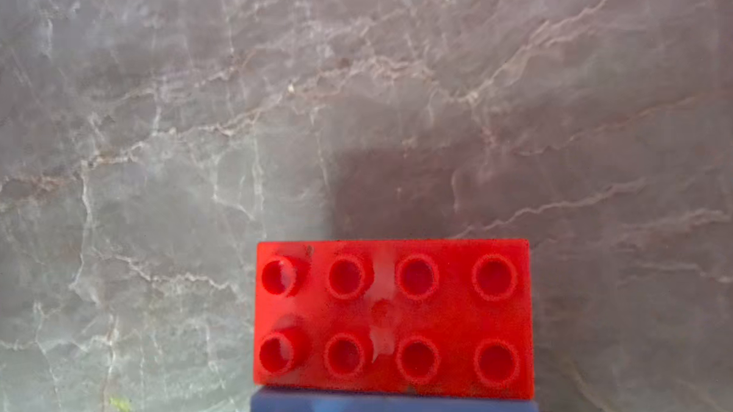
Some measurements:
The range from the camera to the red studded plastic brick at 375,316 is 9.0 centimetres.
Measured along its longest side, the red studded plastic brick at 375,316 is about 6.2 centimetres.
